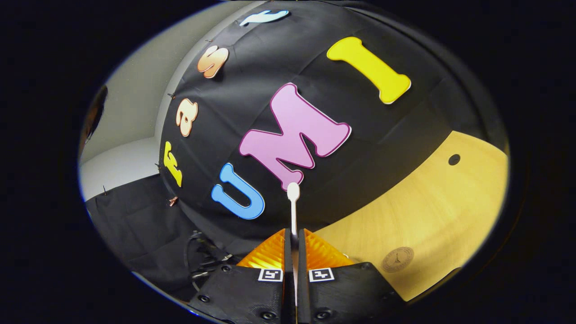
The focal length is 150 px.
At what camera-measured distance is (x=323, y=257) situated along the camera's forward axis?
81 millimetres

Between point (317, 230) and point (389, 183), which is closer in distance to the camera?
point (389, 183)

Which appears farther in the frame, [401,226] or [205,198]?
[205,198]

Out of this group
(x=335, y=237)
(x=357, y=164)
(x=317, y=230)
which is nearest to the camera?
(x=357, y=164)

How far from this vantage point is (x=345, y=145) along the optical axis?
1.488 feet

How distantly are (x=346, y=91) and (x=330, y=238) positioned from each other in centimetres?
69.5

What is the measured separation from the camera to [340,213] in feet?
1.988

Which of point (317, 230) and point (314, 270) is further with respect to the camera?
point (317, 230)

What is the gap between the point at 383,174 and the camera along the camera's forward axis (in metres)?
0.468

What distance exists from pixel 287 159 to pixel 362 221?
42.9 cm

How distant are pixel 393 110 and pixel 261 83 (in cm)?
48.5

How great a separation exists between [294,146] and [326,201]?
29.3 cm

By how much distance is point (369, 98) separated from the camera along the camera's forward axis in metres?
0.367

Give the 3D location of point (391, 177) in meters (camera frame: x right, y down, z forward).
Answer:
(0.405, 0.051, 0.466)

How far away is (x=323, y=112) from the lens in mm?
432

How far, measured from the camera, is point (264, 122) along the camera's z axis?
19.75 inches

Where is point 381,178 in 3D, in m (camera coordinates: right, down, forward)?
(0.361, 0.058, 0.479)

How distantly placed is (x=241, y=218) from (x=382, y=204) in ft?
2.371

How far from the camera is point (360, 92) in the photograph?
36.9cm

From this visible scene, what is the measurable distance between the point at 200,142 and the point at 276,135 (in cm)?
43.8

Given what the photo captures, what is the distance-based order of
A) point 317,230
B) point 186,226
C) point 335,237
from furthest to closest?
point 186,226 → point 317,230 → point 335,237

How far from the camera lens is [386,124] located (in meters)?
0.386

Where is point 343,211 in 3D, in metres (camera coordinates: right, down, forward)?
(0.248, 0.240, 0.599)
